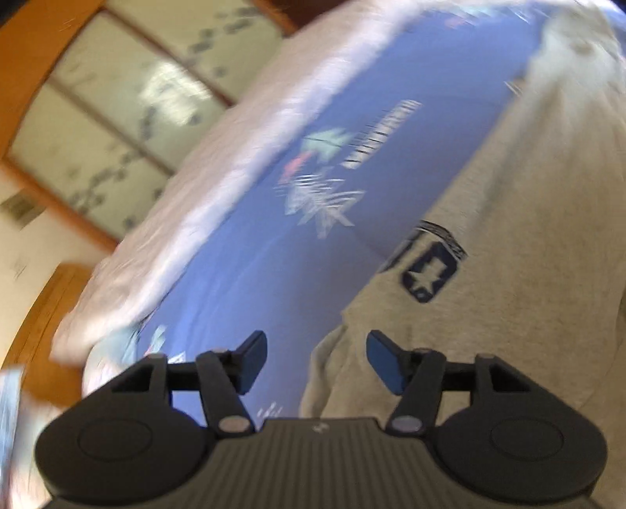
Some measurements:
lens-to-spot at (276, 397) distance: 29 cm.
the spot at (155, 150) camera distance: 153 cm.
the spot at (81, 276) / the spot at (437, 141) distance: 174 cm.
